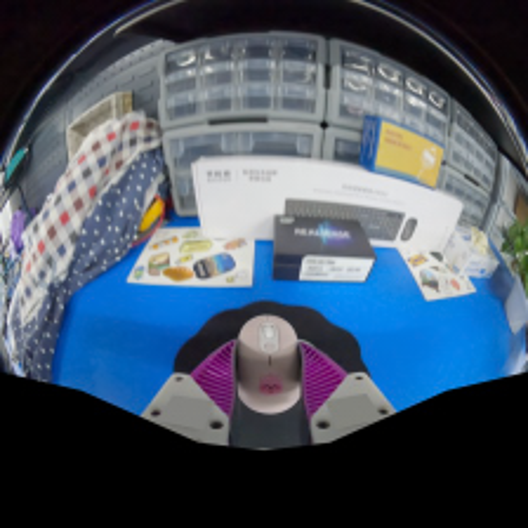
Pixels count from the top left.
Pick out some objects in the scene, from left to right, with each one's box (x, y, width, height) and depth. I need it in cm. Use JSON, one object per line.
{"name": "sticker sheet", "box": [127, 229, 128, 59], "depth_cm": 33.5}
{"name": "clear plastic drawer cabinet", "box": [163, 123, 160, 94], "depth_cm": 30.1}
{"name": "black box", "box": [273, 214, 104, 69], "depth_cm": 26.9}
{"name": "clear plastic drawer cabinet", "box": [323, 127, 38, 38], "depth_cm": 29.4}
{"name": "yellow and blue box", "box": [361, 116, 85, 70], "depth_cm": 22.9}

